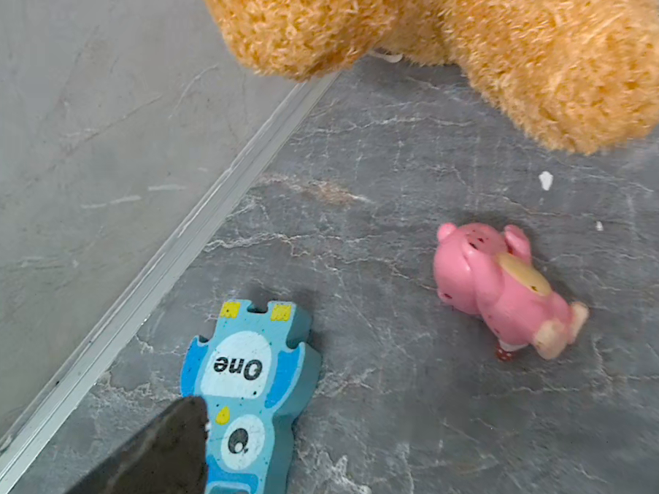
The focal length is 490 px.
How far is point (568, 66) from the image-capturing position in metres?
0.17

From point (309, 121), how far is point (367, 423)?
16.9cm

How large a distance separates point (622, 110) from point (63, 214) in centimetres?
27.9

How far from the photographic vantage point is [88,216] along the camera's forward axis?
12.00 inches

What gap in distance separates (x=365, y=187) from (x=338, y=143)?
0.04 metres

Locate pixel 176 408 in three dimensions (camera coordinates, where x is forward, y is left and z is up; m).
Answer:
(0.101, 0.025, -0.026)

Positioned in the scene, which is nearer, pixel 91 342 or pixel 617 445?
pixel 617 445

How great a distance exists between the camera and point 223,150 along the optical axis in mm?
331

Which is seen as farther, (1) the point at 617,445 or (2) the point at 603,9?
(1) the point at 617,445

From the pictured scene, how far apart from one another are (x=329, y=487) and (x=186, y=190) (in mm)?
189

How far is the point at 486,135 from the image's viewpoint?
0.25m

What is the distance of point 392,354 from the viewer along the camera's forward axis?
0.23 meters

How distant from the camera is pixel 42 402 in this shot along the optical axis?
320 mm

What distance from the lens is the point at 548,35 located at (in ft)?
0.55

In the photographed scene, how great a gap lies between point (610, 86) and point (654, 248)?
3.16 inches

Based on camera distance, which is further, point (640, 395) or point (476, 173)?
point (476, 173)

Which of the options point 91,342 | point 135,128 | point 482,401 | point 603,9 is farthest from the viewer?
point 91,342

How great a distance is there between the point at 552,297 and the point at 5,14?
0.26m

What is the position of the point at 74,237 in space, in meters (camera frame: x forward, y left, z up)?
(0.305, 0.131, 0.009)

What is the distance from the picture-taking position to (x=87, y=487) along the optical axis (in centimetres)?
8.6

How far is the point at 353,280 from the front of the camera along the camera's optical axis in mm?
248

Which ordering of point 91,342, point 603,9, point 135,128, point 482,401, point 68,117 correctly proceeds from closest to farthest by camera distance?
1. point 603,9
2. point 482,401
3. point 68,117
4. point 135,128
5. point 91,342

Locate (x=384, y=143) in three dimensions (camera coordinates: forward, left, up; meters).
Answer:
(0.277, -0.032, 0.056)
